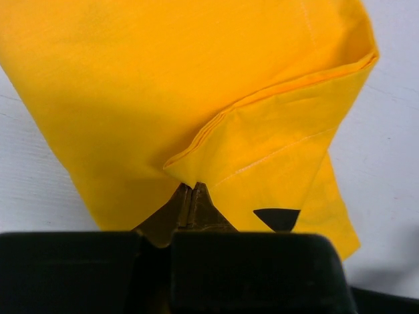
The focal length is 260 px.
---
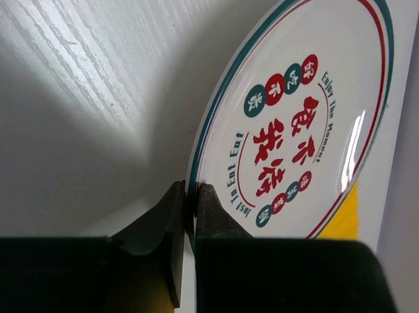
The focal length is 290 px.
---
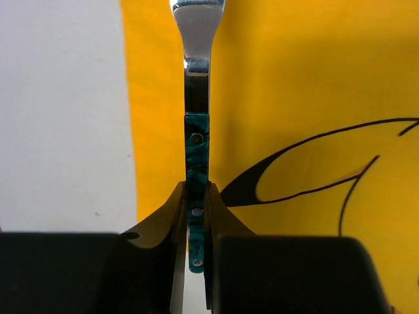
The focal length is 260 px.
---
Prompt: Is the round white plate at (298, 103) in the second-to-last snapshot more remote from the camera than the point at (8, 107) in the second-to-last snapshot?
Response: yes

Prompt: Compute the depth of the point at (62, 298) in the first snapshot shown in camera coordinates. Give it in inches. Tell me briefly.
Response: About 1.1 inches from the camera.

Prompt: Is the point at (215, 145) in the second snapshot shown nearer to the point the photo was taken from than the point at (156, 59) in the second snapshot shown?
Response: no

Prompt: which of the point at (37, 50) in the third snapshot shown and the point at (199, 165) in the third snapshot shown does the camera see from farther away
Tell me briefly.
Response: Farther: the point at (37, 50) in the third snapshot shown

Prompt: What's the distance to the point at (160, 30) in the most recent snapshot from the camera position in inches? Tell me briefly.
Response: 6.5 inches or so.

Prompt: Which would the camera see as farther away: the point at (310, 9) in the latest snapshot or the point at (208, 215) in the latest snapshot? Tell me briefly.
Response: The farther one is the point at (310, 9) in the latest snapshot.

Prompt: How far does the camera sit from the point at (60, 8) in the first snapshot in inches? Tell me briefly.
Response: Roughly 5.4 inches from the viewpoint.

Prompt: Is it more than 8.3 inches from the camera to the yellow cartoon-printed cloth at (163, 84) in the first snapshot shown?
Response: no

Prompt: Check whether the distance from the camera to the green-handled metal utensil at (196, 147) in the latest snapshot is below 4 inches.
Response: no

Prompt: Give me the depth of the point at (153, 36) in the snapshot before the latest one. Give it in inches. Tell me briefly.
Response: I'd say 4.6 inches.

